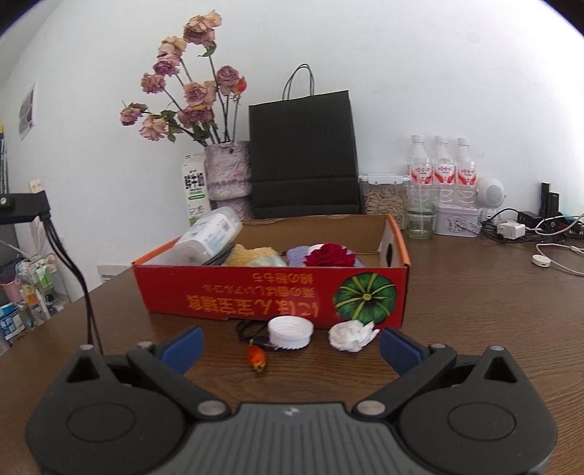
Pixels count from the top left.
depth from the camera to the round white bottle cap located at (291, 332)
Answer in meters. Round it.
Seen from the camera, the round white bottle cap located at (291, 332) lies at a depth of 0.24 meters.
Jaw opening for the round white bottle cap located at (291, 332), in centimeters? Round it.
Measured across, the round white bottle cap located at (291, 332) comes to 4 centimeters.
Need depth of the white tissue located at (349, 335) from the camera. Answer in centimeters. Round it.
From where the picture was taken, the white tissue located at (349, 335) is about 23 centimeters away.
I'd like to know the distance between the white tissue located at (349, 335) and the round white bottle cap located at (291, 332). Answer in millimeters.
The actual distance between the white tissue located at (349, 335) and the round white bottle cap located at (291, 332) is close to 52 millimeters.
